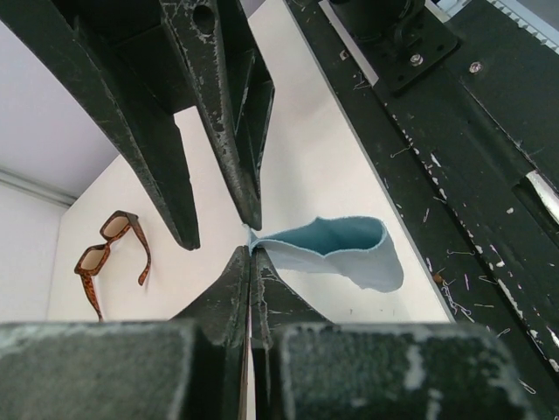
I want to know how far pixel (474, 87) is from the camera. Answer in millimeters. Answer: Approximately 316 millimeters.
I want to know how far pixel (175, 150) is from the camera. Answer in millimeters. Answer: It's 173 millimeters away.
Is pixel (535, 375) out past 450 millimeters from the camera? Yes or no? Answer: no
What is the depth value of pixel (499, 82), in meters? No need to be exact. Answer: It's roughly 0.30 meters from the lens.
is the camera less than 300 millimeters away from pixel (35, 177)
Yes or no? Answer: no
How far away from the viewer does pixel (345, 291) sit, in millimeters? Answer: About 329 millimeters.
